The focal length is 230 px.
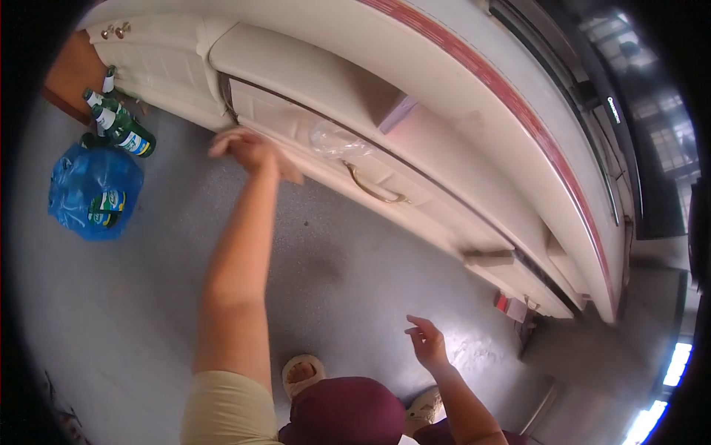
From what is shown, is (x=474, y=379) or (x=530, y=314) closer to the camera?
(x=474, y=379)

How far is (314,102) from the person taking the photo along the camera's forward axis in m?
0.224

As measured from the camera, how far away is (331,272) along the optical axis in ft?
1.755

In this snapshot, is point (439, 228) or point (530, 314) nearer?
point (439, 228)

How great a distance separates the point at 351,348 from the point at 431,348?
24.1 centimetres

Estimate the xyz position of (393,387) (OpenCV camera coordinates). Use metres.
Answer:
(0.105, 0.463, 0.582)

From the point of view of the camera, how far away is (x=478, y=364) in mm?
701

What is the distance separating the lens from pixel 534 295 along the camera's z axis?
0.474 meters

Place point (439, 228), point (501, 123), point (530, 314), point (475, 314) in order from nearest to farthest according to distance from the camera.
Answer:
point (501, 123) < point (439, 228) < point (475, 314) < point (530, 314)

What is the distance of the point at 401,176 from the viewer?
1.057 feet

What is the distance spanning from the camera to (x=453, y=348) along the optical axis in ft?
2.135

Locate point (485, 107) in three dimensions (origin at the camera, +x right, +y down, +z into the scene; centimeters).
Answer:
(8.2, -8.3, 11.4)

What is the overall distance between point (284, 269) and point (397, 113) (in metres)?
0.419

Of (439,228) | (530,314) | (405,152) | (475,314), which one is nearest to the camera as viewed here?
(405,152)

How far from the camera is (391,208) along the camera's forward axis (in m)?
0.439

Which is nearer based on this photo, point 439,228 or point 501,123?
point 501,123

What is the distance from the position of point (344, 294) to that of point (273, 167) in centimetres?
33.8

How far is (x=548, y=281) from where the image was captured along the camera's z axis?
1.282ft

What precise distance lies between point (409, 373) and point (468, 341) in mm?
248

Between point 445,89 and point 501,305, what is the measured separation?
810 mm

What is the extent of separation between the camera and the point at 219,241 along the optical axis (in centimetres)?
25.7

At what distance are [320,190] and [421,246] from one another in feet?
0.987

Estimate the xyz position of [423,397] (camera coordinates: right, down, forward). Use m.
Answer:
(0.240, 0.603, 0.666)
